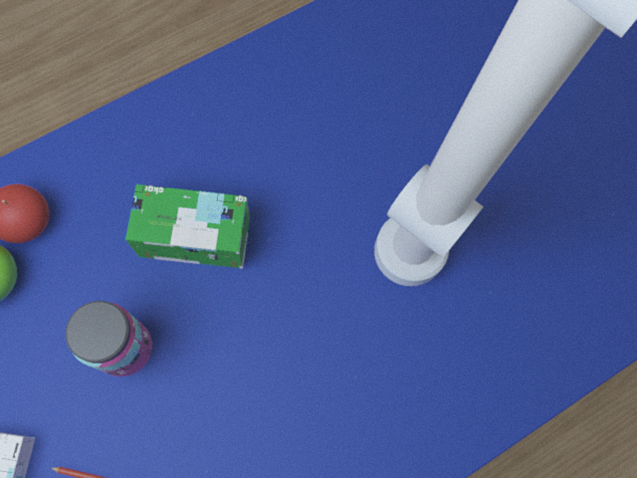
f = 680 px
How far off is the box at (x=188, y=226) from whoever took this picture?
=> Around 760mm.
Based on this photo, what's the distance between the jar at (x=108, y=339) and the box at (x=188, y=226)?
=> I get 155mm.
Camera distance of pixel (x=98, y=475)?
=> 743mm, roughly.
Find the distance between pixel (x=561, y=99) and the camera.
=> Close to 911mm.
